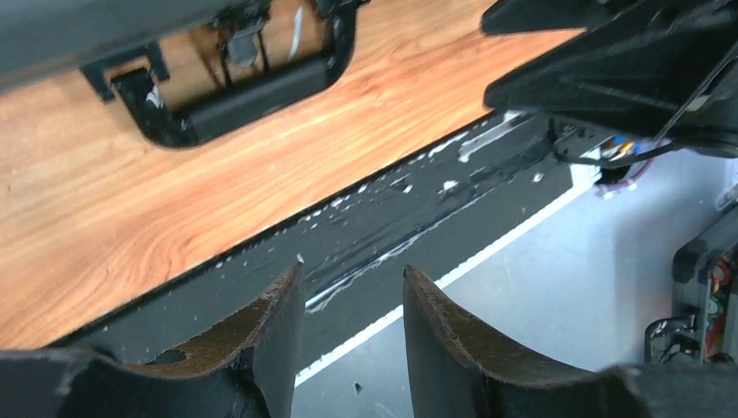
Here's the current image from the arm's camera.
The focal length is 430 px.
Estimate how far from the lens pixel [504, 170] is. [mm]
407 millimetres

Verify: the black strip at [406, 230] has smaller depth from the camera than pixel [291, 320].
no

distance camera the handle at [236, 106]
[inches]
9.8 inches

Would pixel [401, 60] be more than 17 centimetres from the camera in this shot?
yes

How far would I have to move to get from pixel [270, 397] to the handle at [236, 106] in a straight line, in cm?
20.2 centimetres

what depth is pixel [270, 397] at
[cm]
8.1 centimetres

